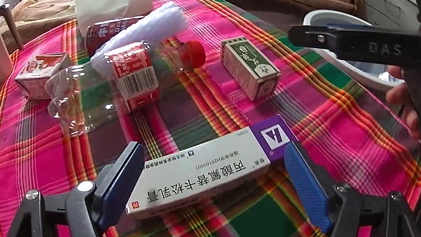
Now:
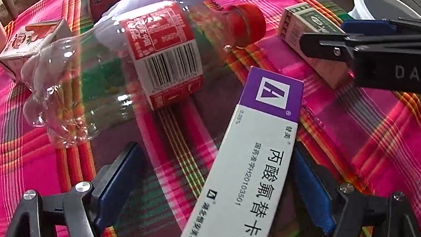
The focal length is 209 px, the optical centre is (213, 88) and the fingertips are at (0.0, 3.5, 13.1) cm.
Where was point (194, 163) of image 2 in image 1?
[157, 148]
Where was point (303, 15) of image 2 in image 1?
[234, 45]
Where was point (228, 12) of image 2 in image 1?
[178, 47]
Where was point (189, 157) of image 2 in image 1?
[154, 146]
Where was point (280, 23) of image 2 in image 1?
[221, 52]
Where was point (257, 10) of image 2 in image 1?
[199, 45]
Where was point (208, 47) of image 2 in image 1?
[162, 71]
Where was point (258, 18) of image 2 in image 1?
[199, 51]
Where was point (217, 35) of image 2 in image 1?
[169, 63]
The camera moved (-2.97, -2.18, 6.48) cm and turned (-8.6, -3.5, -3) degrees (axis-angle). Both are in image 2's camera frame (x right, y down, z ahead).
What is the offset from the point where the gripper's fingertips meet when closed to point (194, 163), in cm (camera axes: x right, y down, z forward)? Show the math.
Same point in image 1: (157, 148)
Lens distortion: small
With the camera's turn undone = (157, 148) rotated by (8.6, 3.5, 3) degrees = (170, 112)
Disparity in y = 112 − 163 = -51 px
Pixels from centre = 112 − 88 = 24 px
Depth = (focal length × move down − pixels from centre × move ahead) / disparity = (209 × (-2.18) − 24 × 6.48) / (-51) = (-455.62 − 155.52) / (-51) = -611.14 / (-51) = 12.0 cm
Right of the camera ≈ -1.2 cm
Down from the camera ≈ 4.5 cm
Offset = (right, down, depth) − fingertips = (-1.2, 4.5, 12.0) − (0.0, 3.5, 13.1) = (-1.2, 1.0, -1.1) cm
Between the fingers? yes
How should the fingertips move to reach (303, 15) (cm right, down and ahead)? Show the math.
Same point in image 1: (234, 45)
Lens distortion: too large to triangulate
Estimated depth ≈ 14.4 cm
Right of the camera ≈ 7.0 cm
Down from the camera ≈ -5.6 cm
Offset = (right, down, depth) − fingertips = (7.0, -5.6, 14.4) − (0.0, 3.5, 13.1) = (7.0, -9.1, 1.3) cm
Between the fingers? no
